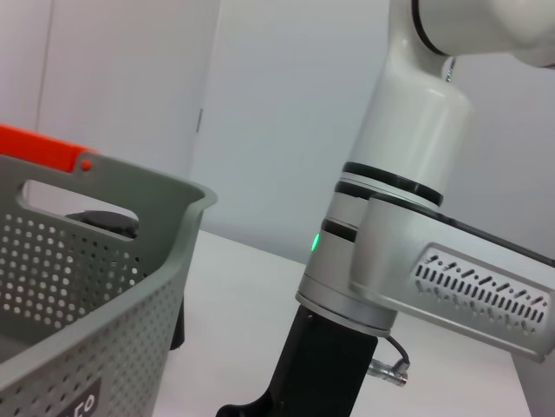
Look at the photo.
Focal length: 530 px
Checking the point at (317, 93) against the point at (390, 210), the farther from the camera turns out to be the point at (317, 93).
Taking depth into account, the point at (504, 111) and the point at (511, 171) are 9 centimetres apart.
The range from the camera to the point at (223, 187) is 95 centimetres.
The range offset of the point at (504, 111) beyond the point at (33, 148) is 37 centimetres.
The picture puts the point at (553, 97) at a depth of 78 centimetres.
Along the camera's viewing axis, the point at (511, 171) is 82 centimetres out.
Going straight from the point at (33, 148) to the point at (553, 97) covers 71 centimetres.
